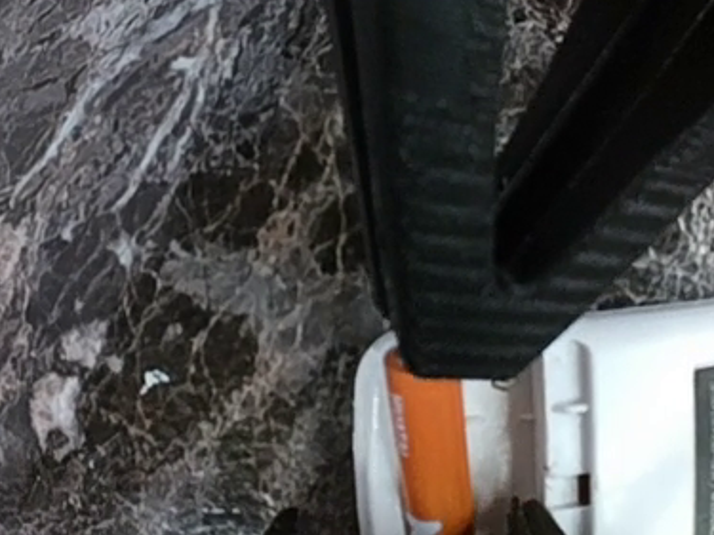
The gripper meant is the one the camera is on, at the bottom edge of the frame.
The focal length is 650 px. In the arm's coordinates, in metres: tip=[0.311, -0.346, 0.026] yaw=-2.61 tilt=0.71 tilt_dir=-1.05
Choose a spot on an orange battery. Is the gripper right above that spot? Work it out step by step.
Orange battery: pixel (427, 404)
Spot straight below the gripper: (412, 532)
Error right in the picture ≈ 0.002 m
Error up in the picture ≈ 0.022 m
Picture right, in the arm's axes = (cos(yaw), sin(yaw)) = (cos(-2.61), sin(-2.61)) = (-0.862, -0.507)
Picture up, in the arm's axes = (-sin(yaw), cos(yaw)) = (0.507, -0.862)
Move = error right * picture right + error up * picture up = 0.002 * (-0.862, -0.507) + 0.022 * (0.507, -0.862) = (0.009, -0.020) m
Goal = tip + move = (0.311, -0.346) + (0.009, -0.020) = (0.320, -0.366) m
Length of the move = sqrt(0.009^2 + (-0.020)^2) = 0.022 m
Lined up (within 0.02 m)? 0.022 >= 0.02, so no
